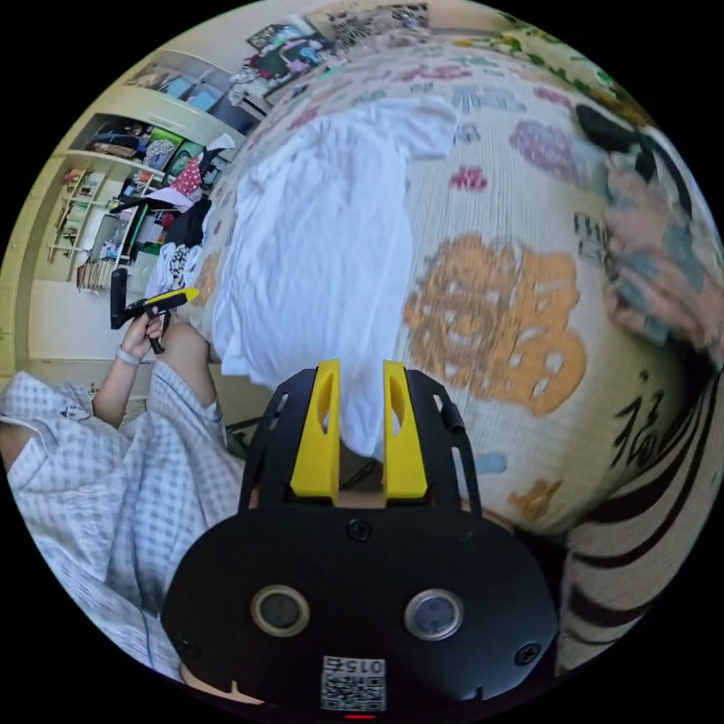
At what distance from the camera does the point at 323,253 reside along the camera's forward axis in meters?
0.253

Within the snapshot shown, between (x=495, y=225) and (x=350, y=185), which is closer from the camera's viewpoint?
(x=495, y=225)

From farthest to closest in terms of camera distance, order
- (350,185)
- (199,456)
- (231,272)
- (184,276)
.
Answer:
(184,276)
(231,272)
(199,456)
(350,185)

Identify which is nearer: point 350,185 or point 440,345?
point 440,345

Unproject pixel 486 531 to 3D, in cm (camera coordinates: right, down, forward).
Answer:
(3.3, 4.4, 4.1)

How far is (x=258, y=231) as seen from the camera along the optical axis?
0.329 m

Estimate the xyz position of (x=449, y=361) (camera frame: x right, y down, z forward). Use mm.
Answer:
(79, -6, 187)

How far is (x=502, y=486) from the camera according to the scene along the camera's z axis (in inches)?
6.16

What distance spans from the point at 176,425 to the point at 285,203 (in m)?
0.472

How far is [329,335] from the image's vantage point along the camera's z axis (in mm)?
247

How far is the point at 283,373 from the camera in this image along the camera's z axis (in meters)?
0.292

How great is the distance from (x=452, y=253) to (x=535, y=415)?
17.0 centimetres

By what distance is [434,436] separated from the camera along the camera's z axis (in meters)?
0.075

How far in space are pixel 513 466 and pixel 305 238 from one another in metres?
0.373

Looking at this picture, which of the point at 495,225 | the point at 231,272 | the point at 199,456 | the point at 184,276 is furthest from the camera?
the point at 184,276

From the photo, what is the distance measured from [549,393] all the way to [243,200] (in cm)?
65.5

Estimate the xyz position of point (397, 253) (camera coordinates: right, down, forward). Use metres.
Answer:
(0.037, -0.124, 0.209)

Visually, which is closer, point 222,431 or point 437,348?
point 437,348

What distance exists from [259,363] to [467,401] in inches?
11.91

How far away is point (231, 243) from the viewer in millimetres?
380

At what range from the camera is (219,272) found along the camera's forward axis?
0.406 m

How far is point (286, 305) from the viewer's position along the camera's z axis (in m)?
0.282
